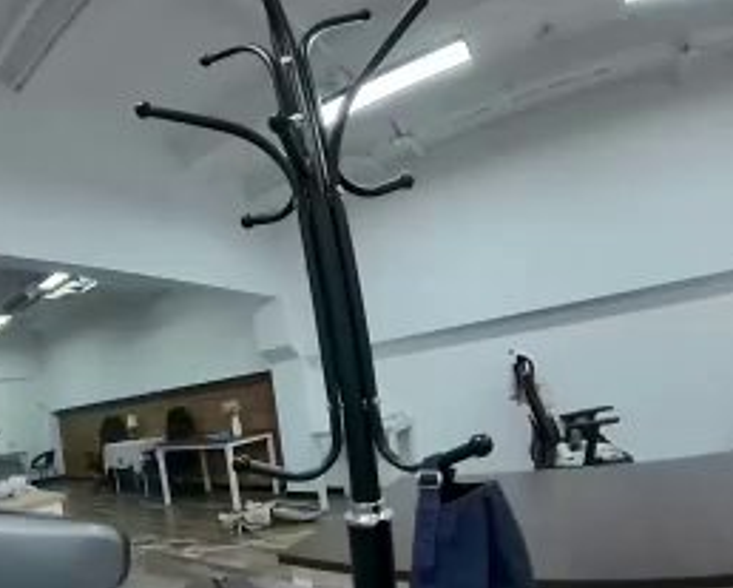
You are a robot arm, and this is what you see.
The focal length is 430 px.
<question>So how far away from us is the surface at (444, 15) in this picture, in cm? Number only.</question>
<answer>284.0</answer>
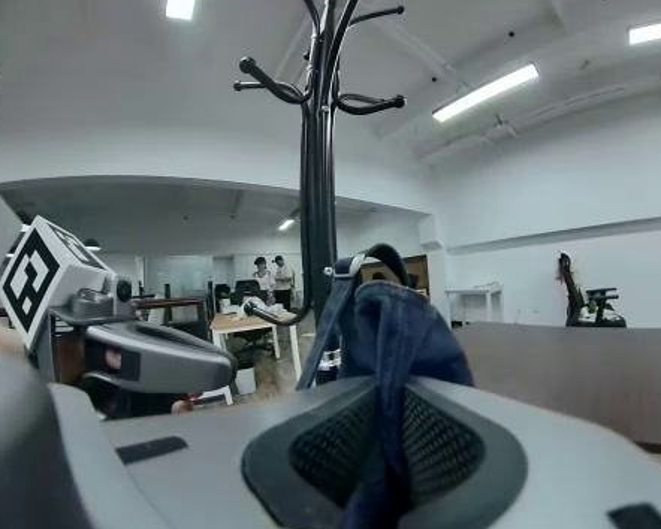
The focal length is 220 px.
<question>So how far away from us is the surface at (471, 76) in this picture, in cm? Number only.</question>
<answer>185.1</answer>
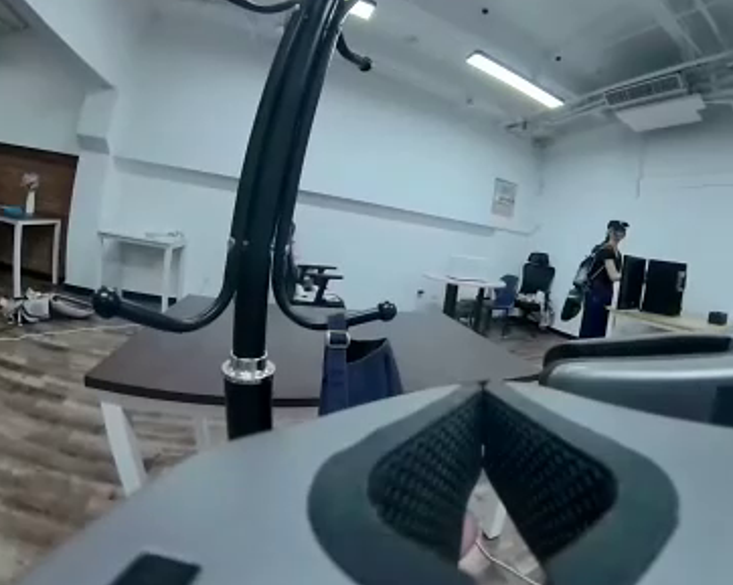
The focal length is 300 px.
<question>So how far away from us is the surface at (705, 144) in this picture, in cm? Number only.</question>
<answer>162.2</answer>
